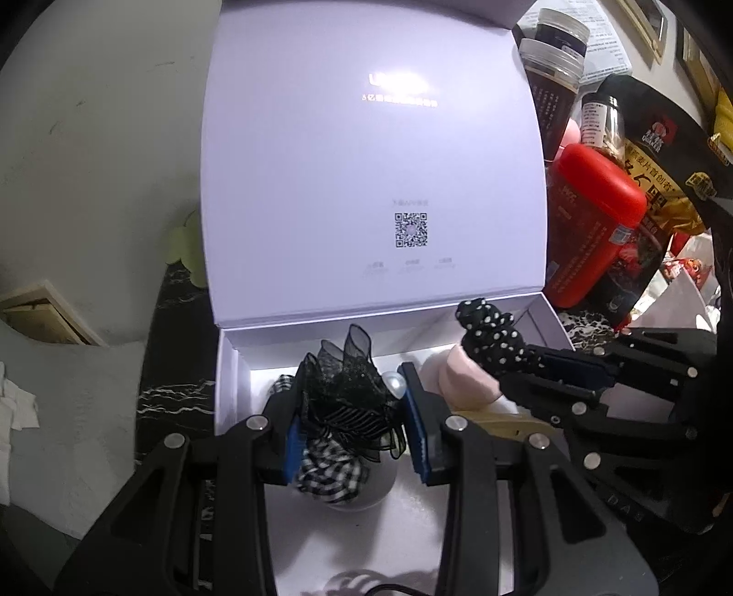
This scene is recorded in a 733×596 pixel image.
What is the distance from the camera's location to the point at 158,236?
34.1cm

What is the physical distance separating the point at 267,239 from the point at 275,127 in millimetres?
60

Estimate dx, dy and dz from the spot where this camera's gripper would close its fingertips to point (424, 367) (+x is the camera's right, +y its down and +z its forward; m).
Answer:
(0.049, 0.018, 0.065)

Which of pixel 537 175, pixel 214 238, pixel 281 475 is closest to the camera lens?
pixel 281 475

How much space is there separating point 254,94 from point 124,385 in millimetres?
584

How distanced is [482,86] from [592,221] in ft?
0.456

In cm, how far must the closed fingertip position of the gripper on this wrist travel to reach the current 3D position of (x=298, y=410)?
4.8

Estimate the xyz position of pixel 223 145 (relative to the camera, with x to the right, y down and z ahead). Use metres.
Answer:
(-0.070, -0.078, 0.120)

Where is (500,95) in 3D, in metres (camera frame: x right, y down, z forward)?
(0.098, -0.135, 0.138)

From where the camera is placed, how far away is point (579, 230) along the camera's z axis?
7.11 inches

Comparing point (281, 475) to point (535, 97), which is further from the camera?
point (535, 97)

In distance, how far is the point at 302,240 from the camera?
0.140m

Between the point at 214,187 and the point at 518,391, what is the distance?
186mm

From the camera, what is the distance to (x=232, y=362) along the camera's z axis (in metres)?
0.149

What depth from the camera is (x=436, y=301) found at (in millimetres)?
164

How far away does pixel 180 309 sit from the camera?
215 mm

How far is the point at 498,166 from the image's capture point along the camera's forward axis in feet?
0.490

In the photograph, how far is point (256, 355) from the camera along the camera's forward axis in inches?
6.58

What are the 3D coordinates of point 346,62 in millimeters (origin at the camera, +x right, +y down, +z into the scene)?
(-6, -131, 120)

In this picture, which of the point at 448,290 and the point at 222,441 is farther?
the point at 448,290

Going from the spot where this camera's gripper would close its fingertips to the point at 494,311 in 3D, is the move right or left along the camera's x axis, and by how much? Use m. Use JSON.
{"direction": "right", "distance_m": 0.074}

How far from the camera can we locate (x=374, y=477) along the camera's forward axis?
0.122 metres

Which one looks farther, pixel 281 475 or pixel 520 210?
pixel 520 210

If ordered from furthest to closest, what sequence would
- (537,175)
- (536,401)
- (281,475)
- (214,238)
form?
(537,175) > (214,238) > (536,401) > (281,475)

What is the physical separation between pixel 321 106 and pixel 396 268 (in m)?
0.099

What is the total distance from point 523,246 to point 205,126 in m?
0.210

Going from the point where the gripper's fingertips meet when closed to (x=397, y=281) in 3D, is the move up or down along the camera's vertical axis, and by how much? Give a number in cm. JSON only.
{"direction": "up", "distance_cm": 4.2}
